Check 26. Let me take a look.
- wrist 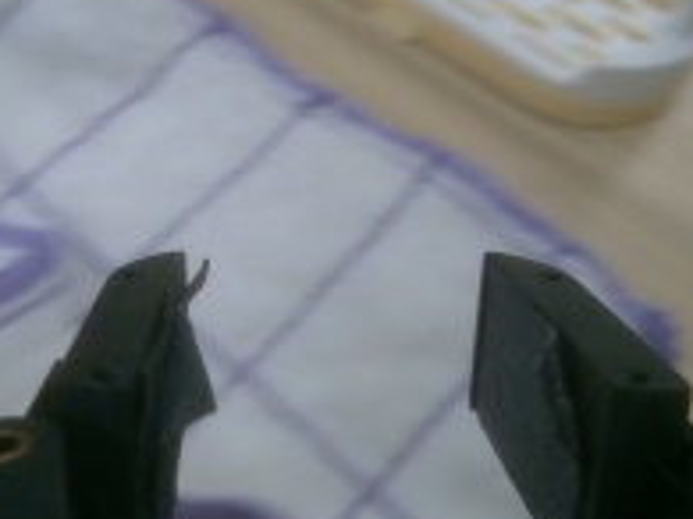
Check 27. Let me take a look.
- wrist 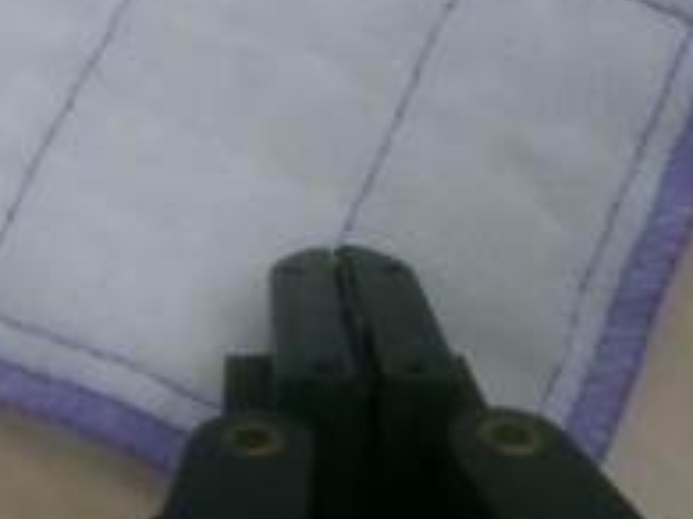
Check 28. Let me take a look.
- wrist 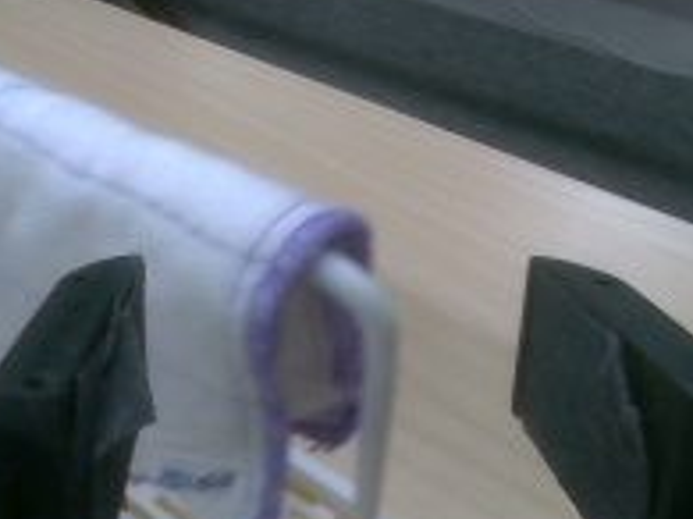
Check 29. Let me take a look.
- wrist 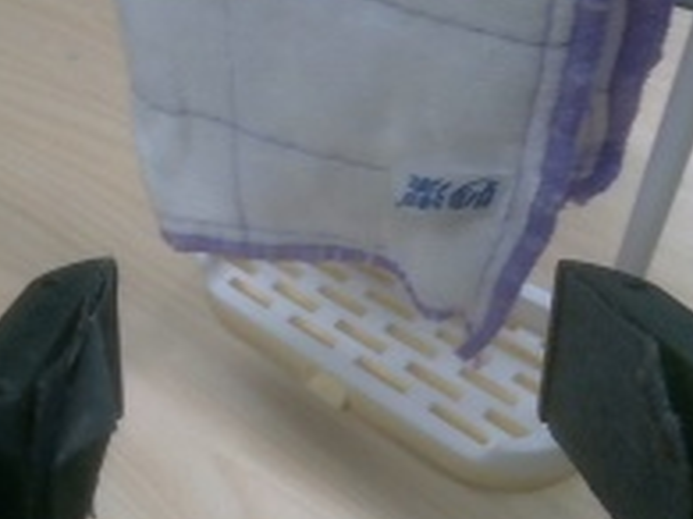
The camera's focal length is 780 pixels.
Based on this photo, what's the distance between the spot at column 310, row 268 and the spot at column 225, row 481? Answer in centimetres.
9.0
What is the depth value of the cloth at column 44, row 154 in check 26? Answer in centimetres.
23.0
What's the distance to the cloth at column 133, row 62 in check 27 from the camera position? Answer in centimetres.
12.7
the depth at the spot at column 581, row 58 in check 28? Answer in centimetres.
153.3
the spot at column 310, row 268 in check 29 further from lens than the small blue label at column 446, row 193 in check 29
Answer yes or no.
Yes
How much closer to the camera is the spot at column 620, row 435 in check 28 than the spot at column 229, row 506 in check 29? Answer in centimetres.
17.4
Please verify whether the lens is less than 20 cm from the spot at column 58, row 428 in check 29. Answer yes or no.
Yes
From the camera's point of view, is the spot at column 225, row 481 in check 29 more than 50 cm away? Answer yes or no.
No
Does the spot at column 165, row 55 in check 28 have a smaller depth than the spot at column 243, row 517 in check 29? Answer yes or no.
No
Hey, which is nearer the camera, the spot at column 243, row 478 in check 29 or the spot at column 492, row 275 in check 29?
spot at column 492, row 275 in check 29
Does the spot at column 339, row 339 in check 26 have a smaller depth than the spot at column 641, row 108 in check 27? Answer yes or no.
No
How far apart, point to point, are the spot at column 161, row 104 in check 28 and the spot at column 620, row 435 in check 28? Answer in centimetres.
45.2
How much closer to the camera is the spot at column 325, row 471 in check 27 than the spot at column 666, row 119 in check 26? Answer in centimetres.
17.7
